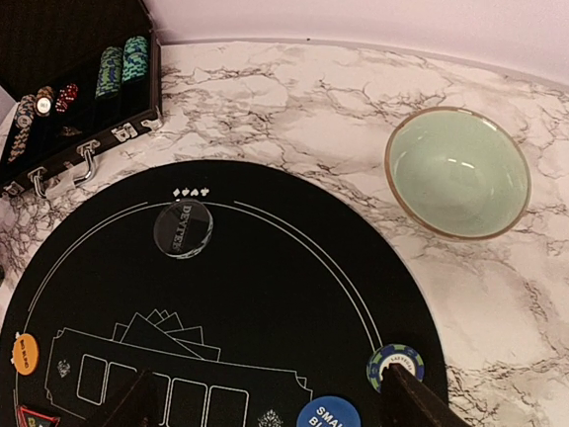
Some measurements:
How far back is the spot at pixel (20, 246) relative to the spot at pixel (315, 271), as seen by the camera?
around 3.2 inches

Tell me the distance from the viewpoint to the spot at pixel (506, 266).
around 9.9 inches

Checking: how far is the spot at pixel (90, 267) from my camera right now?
around 12.7 inches

